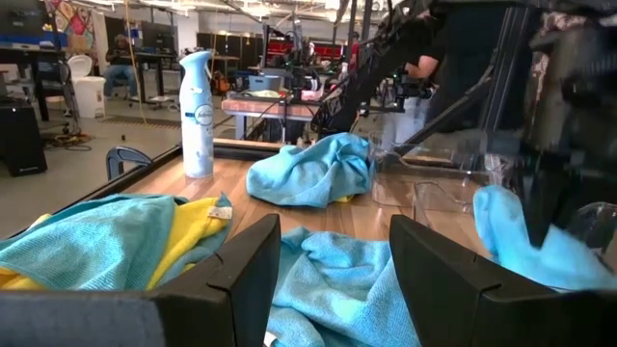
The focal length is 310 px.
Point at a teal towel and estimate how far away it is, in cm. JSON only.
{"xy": [93, 250], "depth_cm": 27.6}
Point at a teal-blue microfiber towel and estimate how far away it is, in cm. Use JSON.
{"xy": [303, 177], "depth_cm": 59.4}
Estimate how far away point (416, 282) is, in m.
0.086
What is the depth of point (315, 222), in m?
0.501
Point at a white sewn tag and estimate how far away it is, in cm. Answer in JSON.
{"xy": [219, 212], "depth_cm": 43.2}
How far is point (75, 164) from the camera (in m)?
2.711
